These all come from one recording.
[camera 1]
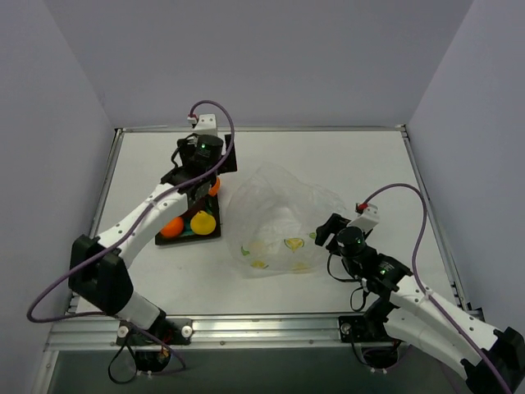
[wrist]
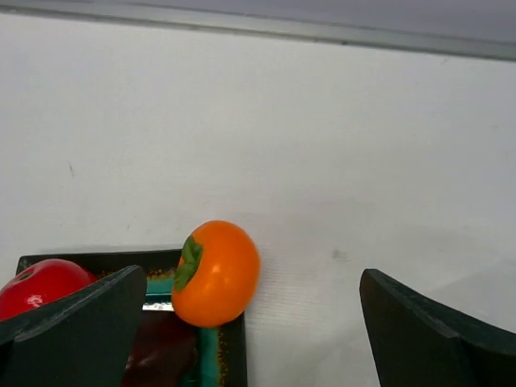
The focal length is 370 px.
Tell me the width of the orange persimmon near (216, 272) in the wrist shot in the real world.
~6.6 centimetres.
